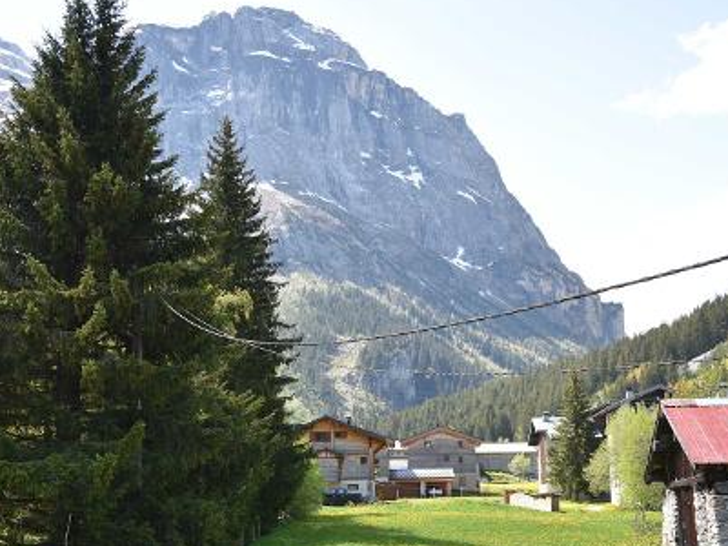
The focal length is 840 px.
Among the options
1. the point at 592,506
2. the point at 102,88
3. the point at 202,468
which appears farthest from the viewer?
the point at 592,506

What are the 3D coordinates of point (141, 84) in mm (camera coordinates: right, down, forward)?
(-6405, -5390, 24457)

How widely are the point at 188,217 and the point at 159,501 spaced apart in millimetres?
7959

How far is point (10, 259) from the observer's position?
22.5 metres

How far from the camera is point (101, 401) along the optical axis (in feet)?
69.3

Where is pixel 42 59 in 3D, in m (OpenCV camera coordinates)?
(-9.12, -6.04, 24.24)

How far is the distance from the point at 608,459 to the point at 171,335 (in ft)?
176

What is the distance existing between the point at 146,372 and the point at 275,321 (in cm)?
2250

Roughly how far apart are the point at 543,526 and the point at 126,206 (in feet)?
113

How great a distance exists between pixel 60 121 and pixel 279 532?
27.9 metres

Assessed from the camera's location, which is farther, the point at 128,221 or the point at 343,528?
the point at 343,528

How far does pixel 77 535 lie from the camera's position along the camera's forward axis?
20152mm

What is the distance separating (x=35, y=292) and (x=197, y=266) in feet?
13.5

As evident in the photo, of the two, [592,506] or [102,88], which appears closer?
[102,88]

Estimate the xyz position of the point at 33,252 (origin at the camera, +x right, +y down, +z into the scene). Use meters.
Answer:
(-8.78, -0.54, 22.43)

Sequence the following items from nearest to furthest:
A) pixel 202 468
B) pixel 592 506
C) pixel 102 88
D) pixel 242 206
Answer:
1. pixel 102 88
2. pixel 202 468
3. pixel 242 206
4. pixel 592 506

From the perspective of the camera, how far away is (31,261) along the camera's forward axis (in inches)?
800

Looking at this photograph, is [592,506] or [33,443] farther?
[592,506]

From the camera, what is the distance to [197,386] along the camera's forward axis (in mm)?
24323

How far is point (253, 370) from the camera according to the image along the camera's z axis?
3952cm

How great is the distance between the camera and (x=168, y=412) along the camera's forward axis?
22.1 m

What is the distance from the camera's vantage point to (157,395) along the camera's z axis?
21.1m

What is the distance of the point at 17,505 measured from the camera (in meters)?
20.8
